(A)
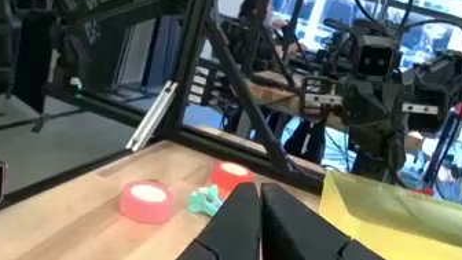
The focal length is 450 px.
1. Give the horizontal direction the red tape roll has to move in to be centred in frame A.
right
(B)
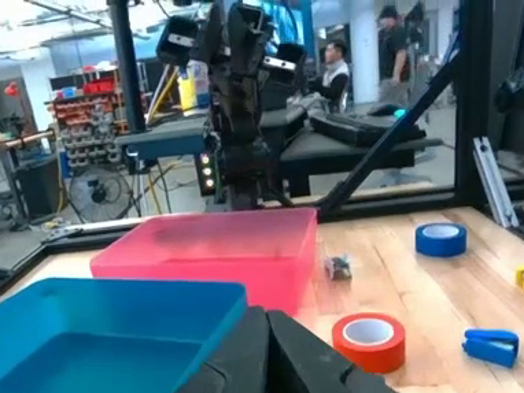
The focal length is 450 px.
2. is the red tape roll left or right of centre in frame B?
right
